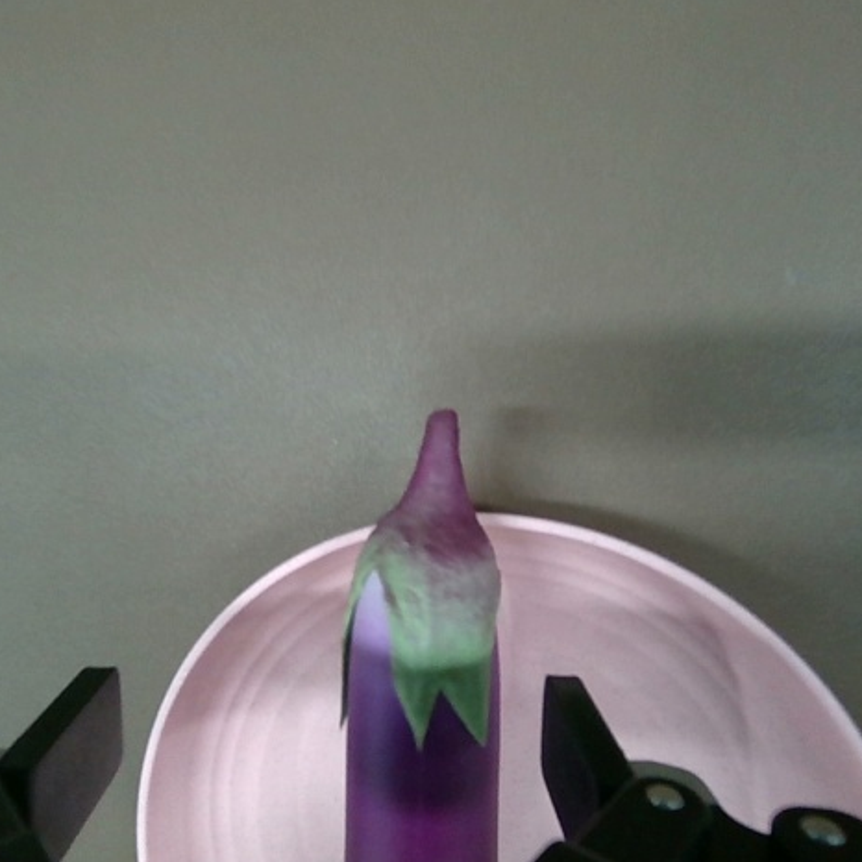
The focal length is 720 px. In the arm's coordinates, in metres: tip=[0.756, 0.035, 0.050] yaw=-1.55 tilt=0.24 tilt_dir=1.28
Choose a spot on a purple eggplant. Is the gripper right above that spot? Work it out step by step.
Purple eggplant: at (418, 639)
Going straight down, the gripper lands at: (336, 710)
Error right in the image ≈ 0.021 m
Error up in the image ≈ 0.020 m
Image right, in the arm's axes = (cos(yaw), sin(yaw)) = (cos(-1.55), sin(-1.55)) = (0.021, -1.000)
Image up, in the arm's axes = (-sin(yaw), cos(yaw)) = (1.000, 0.021)
Move = error right * image right + error up * image up = 0.021 * (0.021, -1.000) + 0.020 * (1.000, 0.021) = (0.020, -0.021) m
New position = tip + move = (0.756, 0.035) + (0.020, -0.021) = (0.776, 0.014) m
Length of the move = sqrt(0.020^2 + (-0.021)^2) = 0.029 m
Lined up (within 0.02 m)? 0.029 >= 0.02, so no
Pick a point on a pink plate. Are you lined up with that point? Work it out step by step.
Pink plate: at (698, 690)
Going straight down, the gripper lands at: (336, 710)
Error right in the image ≈ 0.087 m
Error up in the image ≈ -0.006 m (as if seen from straight overhead; perspective puts the point's pixel above the landing spot)
Image right, in the arm's axes = (cos(yaw), sin(yaw)) = (cos(-1.55), sin(-1.55)) = (0.021, -1.000)
Image up, in the arm's axes = (-sin(yaw), cos(yaw)) = (1.000, 0.021)
Move = error right * image right + error up * image up = 0.087 * (0.021, -1.000) + (-0.006) * (1.000, 0.021) = (-0.004, -0.087) m
New position = tip + move = (0.756, 0.035) + (-0.004, -0.087) = (0.752, -0.052) m
Length of the move = sqrt((-0.004)^2 + (-0.087)^2) = 0.087 m
Lined up (within 0.02 m)? 0.087 >= 0.02, so no
